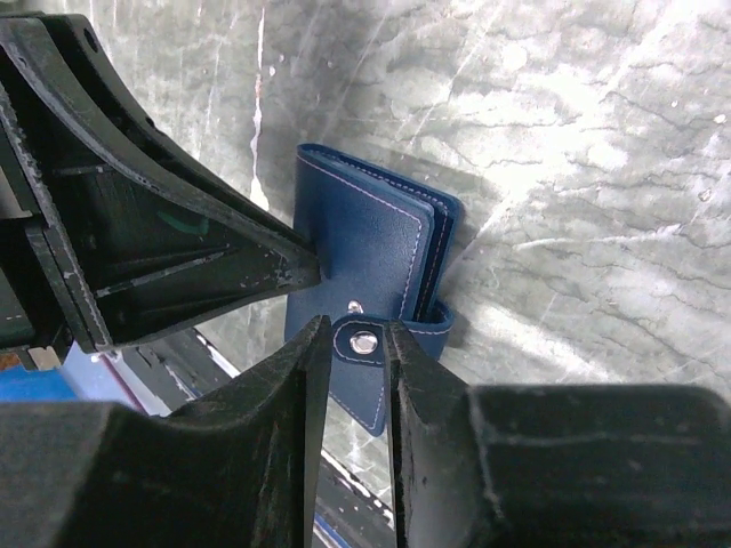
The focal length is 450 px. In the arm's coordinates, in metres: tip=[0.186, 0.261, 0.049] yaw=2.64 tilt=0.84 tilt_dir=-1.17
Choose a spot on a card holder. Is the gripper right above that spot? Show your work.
Card holder: at (379, 228)
Where the gripper would land: (369, 318)
Gap right in the picture ≈ -0.009 m (measured in the arm's xy plane; from this camera angle, the point appears right of the landing spot)
Gap up in the picture ≈ 0.026 m
Picture right, in the arm's axes = (cos(yaw), sin(yaw)) = (cos(2.64), sin(2.64)) = (-0.877, 0.481)
Picture up, in the arm's axes = (-sin(yaw), cos(yaw)) = (-0.481, -0.877)
Move = gap right * picture right + gap up * picture up = -0.009 * (-0.877, 0.481) + 0.026 * (-0.481, -0.877) = (-0.005, -0.027) m
New position = tip + move = (0.186, 0.261) + (-0.005, -0.027) = (0.181, 0.234) m
Distance to move = sqrt((-0.005)^2 + (-0.027)^2) = 0.027 m
Lined up (within 0.02 m)? 0.027 >= 0.02, so no
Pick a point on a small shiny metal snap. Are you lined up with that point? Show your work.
Small shiny metal snap: at (363, 341)
Where the gripper would land: (369, 318)
Gap right in the picture ≈ -0.002 m
Gap up in the picture ≈ -0.009 m
Picture right, in the arm's axes = (cos(yaw), sin(yaw)) = (cos(2.64), sin(2.64)) = (-0.877, 0.481)
Picture up, in the arm's axes = (-sin(yaw), cos(yaw)) = (-0.481, -0.877)
Move = gap right * picture right + gap up * picture up = -0.002 * (-0.877, 0.481) + (-0.009) * (-0.481, -0.877) = (0.006, 0.007) m
New position = tip + move = (0.186, 0.261) + (0.006, 0.007) = (0.192, 0.268) m
Distance to move = sqrt(0.006^2 + 0.007^2) = 0.009 m
Lined up (within 0.02 m)? 0.009 < 0.02, so yes
